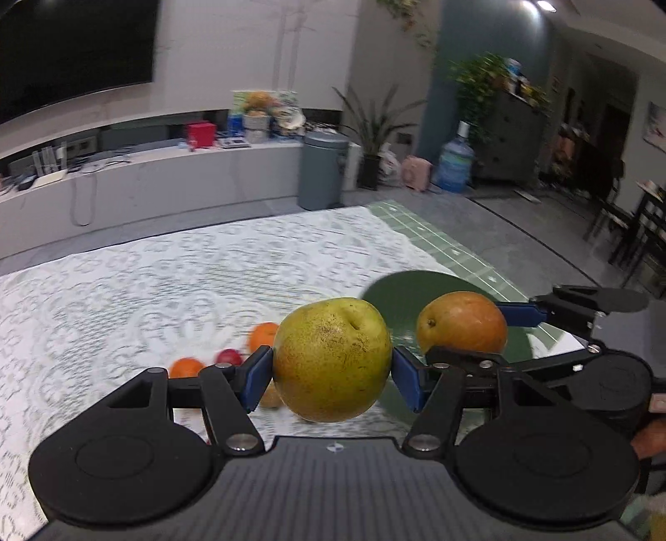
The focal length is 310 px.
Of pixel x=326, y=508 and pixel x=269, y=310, pixel x=326, y=508 is higher.
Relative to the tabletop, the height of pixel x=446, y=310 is 15 cm.
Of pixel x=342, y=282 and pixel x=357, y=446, pixel x=342, y=282 is lower.
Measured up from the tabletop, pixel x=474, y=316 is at 16 cm.
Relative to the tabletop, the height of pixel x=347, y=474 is 21 cm.
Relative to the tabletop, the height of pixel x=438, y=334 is 14 cm.
